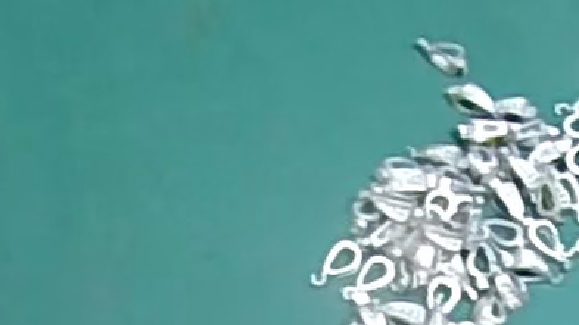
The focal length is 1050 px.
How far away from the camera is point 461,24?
0.334 meters

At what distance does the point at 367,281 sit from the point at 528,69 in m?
0.088

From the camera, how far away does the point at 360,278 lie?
0.944 ft

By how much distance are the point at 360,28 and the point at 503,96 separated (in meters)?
0.049

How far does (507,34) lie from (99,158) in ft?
0.436

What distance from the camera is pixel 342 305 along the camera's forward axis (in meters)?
0.285

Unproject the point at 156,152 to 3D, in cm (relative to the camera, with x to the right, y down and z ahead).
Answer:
(-3.9, -0.3, 30.7)

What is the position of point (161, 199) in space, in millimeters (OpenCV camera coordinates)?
(-37, 11, 300)

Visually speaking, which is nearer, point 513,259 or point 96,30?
point 513,259

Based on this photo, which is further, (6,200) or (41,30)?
(41,30)

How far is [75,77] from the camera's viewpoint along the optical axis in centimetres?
31.8

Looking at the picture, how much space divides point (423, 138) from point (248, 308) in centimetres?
7.5

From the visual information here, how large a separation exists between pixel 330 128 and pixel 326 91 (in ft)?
0.043

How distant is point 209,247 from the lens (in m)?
0.292

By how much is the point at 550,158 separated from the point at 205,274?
0.105m

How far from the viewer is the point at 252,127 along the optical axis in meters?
0.312

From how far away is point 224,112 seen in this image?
315mm

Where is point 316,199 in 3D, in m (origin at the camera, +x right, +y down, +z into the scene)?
(0.008, 0.011, 0.302)

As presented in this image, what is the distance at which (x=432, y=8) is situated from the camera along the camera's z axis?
0.337 meters

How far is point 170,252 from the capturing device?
291mm
